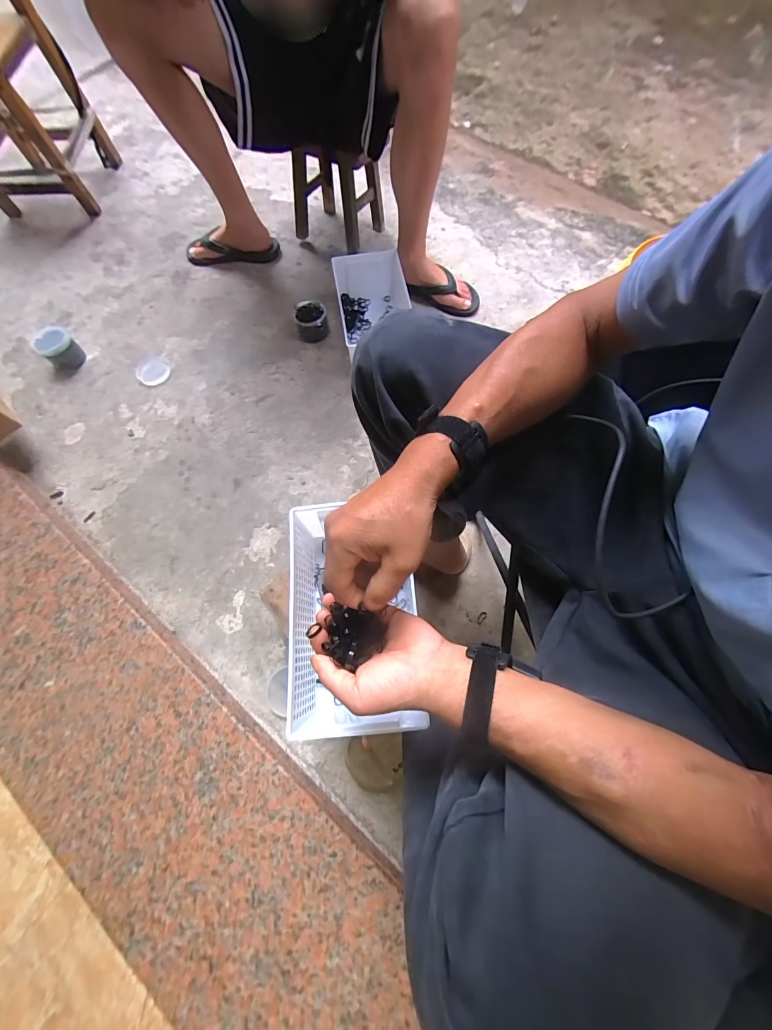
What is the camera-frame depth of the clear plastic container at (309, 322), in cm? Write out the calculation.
Edge pixels: (311, 300), (311, 343)
True size parallel to the image plane ≈ 10.9 cm
Size in the image = 343 − 300 = 43 px
Focal length ≈ 350 px
Depth = focal length × true size ÷ size in the image = 350 × 10.9 ÷ 43 = 88.7 cm
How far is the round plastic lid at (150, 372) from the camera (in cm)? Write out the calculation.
Edge pixels: (135, 372), (171, 372)
True size parallel to the image plane ≈ 9.3 cm
Size in the image = 171 − 135 = 36 px
Depth = focal length × true size ÷ size in the image = 350 × 9.3 ÷ 36 = 90.4 cm
